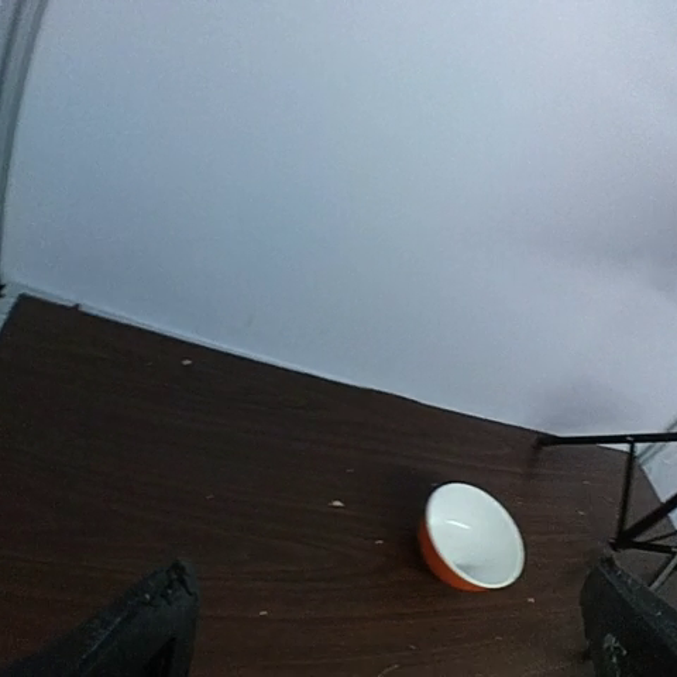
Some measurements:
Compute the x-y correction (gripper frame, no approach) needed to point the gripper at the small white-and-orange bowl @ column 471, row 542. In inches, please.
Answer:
right: 3.3, then down: 11.4
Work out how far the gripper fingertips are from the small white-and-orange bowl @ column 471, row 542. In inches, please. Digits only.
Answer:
16.1
